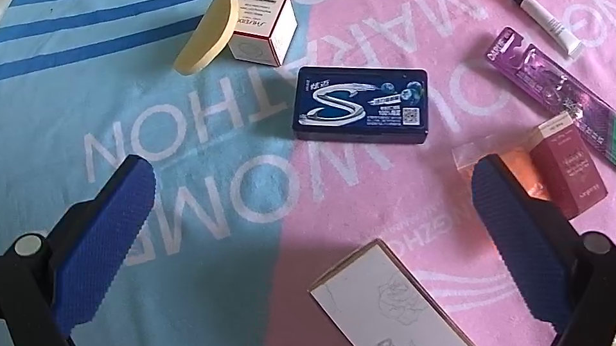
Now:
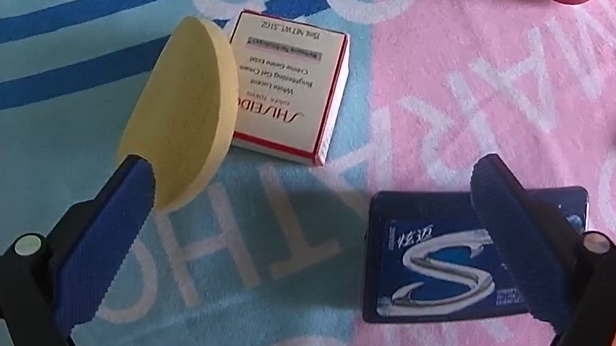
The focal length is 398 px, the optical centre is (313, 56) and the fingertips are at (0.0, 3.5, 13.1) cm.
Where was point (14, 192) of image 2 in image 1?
[99, 98]
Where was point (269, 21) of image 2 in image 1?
out of view
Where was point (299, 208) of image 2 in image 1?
[266, 87]
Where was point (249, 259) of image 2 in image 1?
[238, 113]
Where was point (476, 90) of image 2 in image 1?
[365, 32]
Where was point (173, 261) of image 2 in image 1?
[196, 118]
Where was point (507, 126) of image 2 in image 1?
[383, 49]
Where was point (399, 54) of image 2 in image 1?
[324, 17]
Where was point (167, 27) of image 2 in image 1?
[206, 8]
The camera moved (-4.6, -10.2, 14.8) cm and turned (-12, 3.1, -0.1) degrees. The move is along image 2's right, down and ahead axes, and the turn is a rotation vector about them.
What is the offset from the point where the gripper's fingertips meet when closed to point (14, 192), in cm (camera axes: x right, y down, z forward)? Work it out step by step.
Match in image 1: (99, 98)
Lens distortion: too large to triangulate
Depth ≈ 15.7 cm
Right of the camera ≈ -15.9 cm
Down from the camera ≈ 7.3 cm
From the fingertips = (right, down, depth) - fingertips = (-15.9, 7.3, 15.7) - (0.0, 3.5, 13.1) = (-15.9, 3.8, 2.6) cm
Is that point where the fingertips would close? no
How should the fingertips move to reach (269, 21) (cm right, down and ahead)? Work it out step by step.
Match in image 1: out of view, so can't triangulate
Depth ≈ 13.7 cm
Right of the camera = (x - centre x) × depth / focal length = (269 - 313) × 13.7 / 398 = -1.5 cm
Down from the camera = (y - centre y) × depth / focal length = (21 - 56) × 13.7 / 398 = -1.2 cm
From the fingertips = (right, down, depth) - fingertips = (-1.5, -1.2, 13.7) - (0.0, 3.5, 13.1) = (-1.5, -4.7, 0.6) cm
Is that point where the fingertips would close? no
